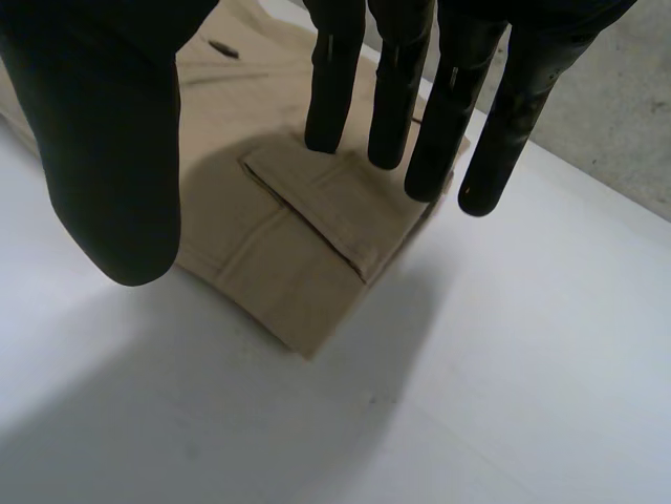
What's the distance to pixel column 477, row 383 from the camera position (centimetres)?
15.8 cm.

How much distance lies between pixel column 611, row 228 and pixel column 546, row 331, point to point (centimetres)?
26.3 cm.

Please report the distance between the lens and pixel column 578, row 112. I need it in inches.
21.4 in.

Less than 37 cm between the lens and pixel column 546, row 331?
Yes.

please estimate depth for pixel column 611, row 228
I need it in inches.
15.6 in.

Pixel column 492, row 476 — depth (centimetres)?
13.2 cm.

